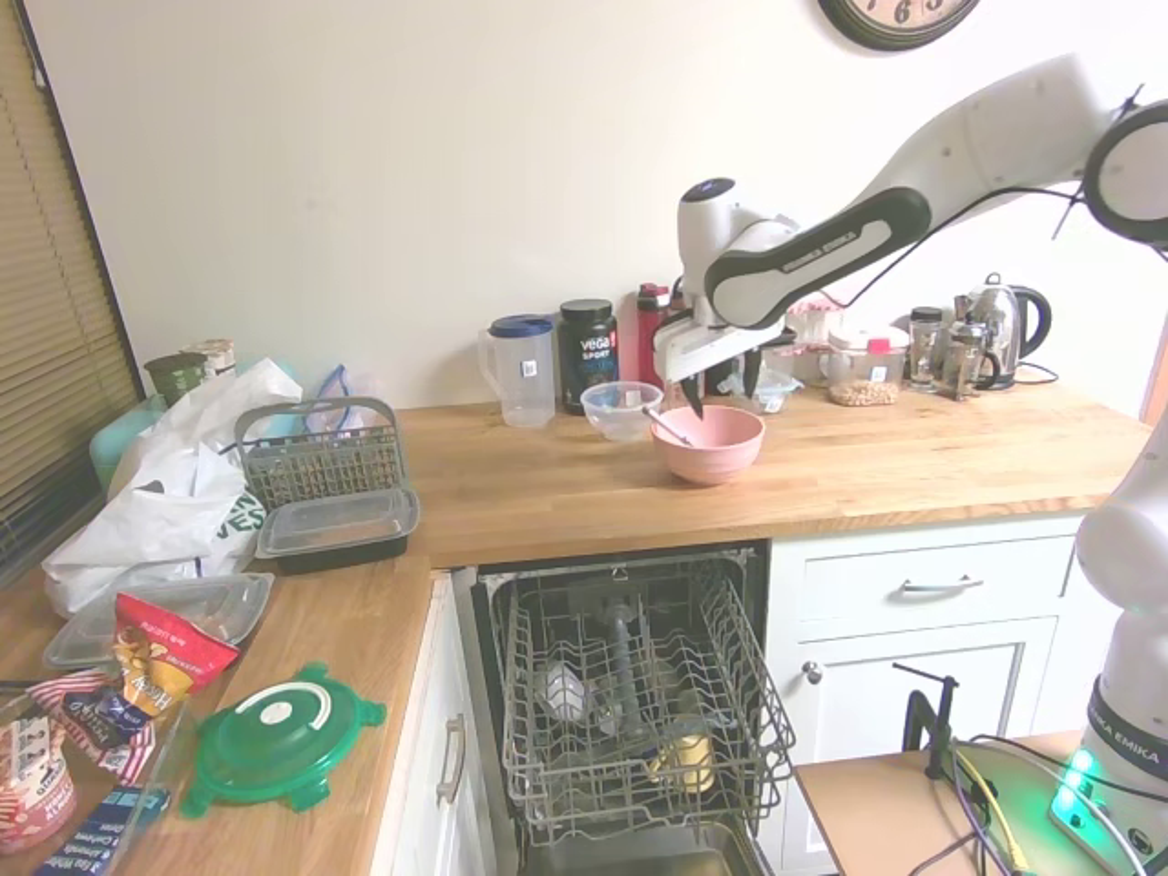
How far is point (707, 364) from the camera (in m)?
1.028
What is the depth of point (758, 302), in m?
0.808
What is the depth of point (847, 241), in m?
0.732
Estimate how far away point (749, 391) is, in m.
1.108
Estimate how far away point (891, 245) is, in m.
0.719
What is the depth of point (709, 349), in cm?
101.4
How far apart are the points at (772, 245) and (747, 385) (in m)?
0.316
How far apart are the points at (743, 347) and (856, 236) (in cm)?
32.6
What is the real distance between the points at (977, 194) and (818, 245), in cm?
14.8
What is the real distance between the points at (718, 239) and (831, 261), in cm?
17.6
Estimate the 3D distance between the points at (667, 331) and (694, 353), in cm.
5.4
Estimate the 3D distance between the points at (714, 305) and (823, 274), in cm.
13.0
